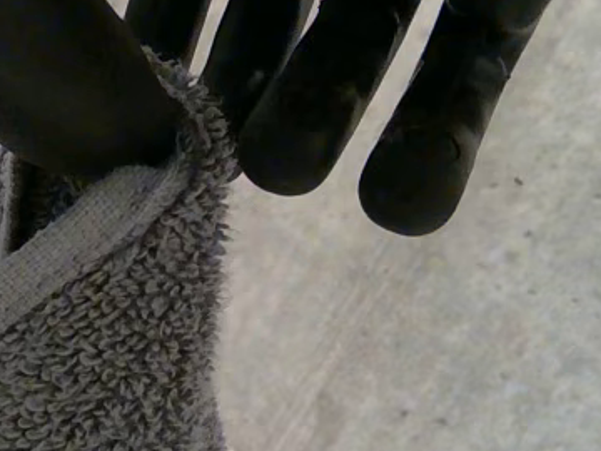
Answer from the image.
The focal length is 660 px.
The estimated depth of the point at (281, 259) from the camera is 31.5 inches.
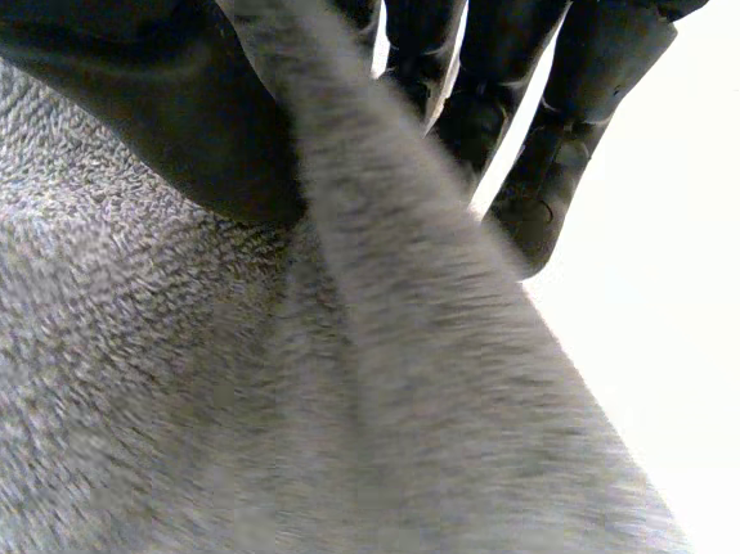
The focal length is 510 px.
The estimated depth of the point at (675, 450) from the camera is 15.1 inches.
